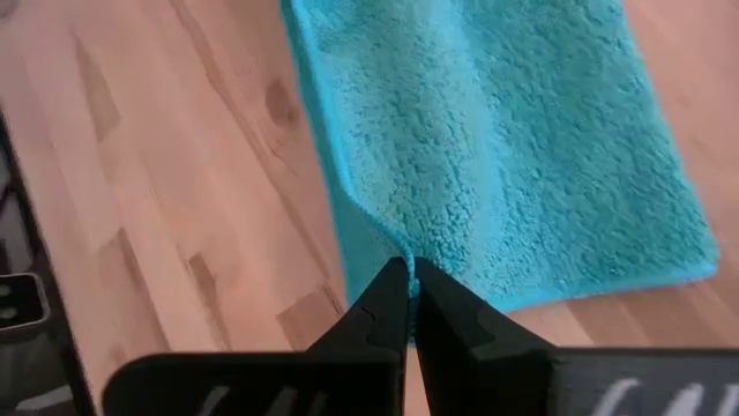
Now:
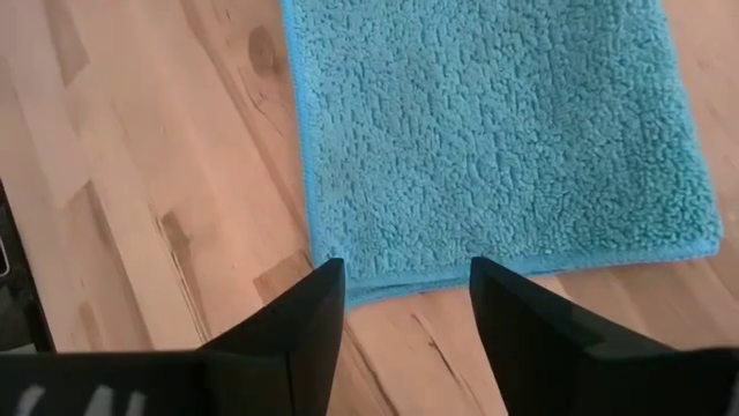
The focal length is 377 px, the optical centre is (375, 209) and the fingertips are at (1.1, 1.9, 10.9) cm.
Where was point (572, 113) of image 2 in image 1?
[569, 151]
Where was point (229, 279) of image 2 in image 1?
[253, 315]
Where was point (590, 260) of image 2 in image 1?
[602, 288]
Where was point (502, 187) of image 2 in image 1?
[512, 221]
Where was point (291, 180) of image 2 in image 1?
[307, 218]
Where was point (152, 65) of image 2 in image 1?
[177, 118]
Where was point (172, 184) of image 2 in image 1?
[198, 227]
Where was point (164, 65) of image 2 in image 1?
[188, 118]
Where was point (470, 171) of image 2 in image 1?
[482, 206]
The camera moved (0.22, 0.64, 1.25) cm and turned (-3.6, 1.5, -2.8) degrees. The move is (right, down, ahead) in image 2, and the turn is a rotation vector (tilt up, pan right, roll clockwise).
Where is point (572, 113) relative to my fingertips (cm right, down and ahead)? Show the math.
Match in image 1: (569, 151)
Lens distortion: small
Corrected for the turn = (569, 151) rotated by (3.6, -1.5, 2.8) degrees = (562, 137)
Shift in y = 137 − 113 = 24 px
Pixels from centre = 137 − 209 = -72 px
Depth = (focal length × move down − pixels from centre × move ahead) / shift = (377 × 0.64 − (-72) × 1.25) / 24 = (241.28 − (-90)) / 24 = 331.28 / 24 = 13.8 cm
Right of the camera = (x − centre x) × depth / focal length = (572 − 375) × 13.8 / 377 = 7.2 cm
Down from the camera = (y − centre y) × depth / focal length = (113 − 209) × 13.8 / 377 = -3.5 cm
From the fingertips = (right, down, depth) − fingertips = (7.2, -3.5, 13.8) − (1.1, 1.9, 10.9) = (6.1, -5.4, 2.9) cm
If I closed now, would that point be between the fingertips? no
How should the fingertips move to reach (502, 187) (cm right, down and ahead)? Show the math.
Match in image 1: (512, 221)
Lens distortion: small
Corrected for the turn = (512, 221) rotated by (3.6, -1.5, 2.8) degrees = (501, 204)
Shift in y = 204 − 187 = 17 px
Pixels from centre = 204 − 209 = -5 px
Depth = (focal length × move down − pixels from centre × move ahead) / shift = (377 × 0.64 − (-5) × 1.25) / 17 = (241.28 − (-6.25)) / 17 = 247.53 / 17 = 14.6 cm
Right of the camera = (x − centre x) × depth / focal length = (502 − 375) × 14.6 / 377 = 4.9 cm
Down from the camera = (y − centre y) × depth / focal length = (187 − 209) × 14.6 / 377 = -0.9 cm
From the fingertips = (right, down, depth) − fingertips = (4.9, -0.9, 14.6) − (1.1, 1.9, 10.9) = (3.8, -2.8, 3.7) cm
If I closed now, would that point be between the fingertips? no
